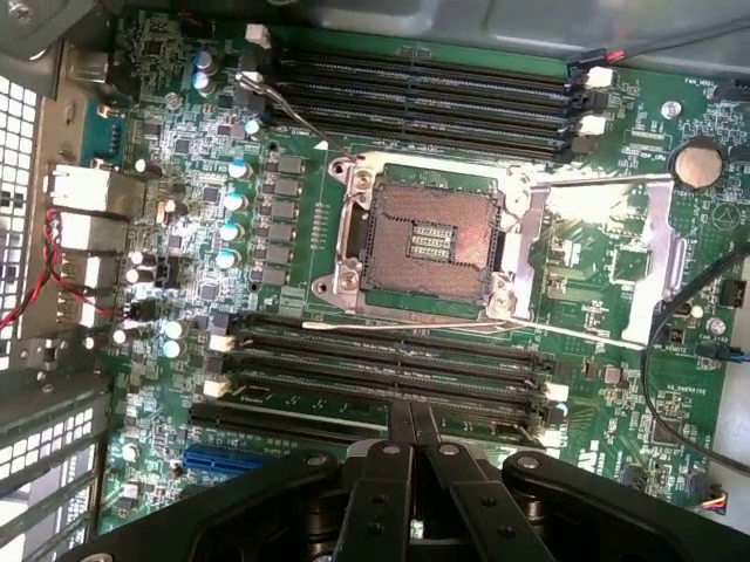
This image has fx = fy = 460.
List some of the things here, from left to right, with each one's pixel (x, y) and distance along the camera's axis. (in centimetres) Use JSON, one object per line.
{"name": "red and black wire", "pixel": [53, 253], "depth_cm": 19.4}
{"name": "green motherboard", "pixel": [250, 224], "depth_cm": 21.8}
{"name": "black cable", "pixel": [696, 35], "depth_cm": 18.3}

